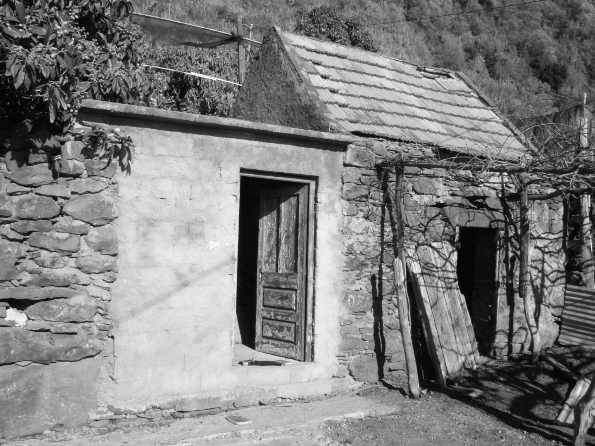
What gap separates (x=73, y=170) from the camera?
5.09m

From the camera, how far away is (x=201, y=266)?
18.4ft

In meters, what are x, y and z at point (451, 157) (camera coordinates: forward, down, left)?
(7.08, -0.82, -1.92)

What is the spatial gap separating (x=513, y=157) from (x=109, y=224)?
536cm

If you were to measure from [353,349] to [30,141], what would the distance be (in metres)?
3.94

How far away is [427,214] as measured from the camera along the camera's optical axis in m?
7.02

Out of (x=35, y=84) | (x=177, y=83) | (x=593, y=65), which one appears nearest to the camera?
(x=35, y=84)

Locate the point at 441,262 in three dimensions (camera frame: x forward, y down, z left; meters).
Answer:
(7.04, 0.48, -1.78)

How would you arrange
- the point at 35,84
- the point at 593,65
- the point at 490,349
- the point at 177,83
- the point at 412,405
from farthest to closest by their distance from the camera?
the point at 593,65
the point at 177,83
the point at 490,349
the point at 412,405
the point at 35,84

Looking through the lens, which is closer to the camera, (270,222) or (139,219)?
(139,219)

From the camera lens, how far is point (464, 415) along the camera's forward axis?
5.91 metres

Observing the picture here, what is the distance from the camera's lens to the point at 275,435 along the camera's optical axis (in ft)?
16.9

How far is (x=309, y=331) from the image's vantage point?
6.31m

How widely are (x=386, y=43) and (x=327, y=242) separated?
63.8ft

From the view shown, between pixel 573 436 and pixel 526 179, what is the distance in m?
3.49

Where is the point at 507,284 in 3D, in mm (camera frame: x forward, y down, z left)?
(7843, 849, -2904)

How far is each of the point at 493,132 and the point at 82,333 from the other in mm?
6539

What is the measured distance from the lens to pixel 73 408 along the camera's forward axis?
4.97 meters

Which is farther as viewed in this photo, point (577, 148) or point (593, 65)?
point (593, 65)

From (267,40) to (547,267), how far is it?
16.7 feet

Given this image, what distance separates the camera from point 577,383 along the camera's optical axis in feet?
20.9

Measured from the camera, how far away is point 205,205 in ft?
18.6

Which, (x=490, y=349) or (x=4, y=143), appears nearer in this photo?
(x=4, y=143)
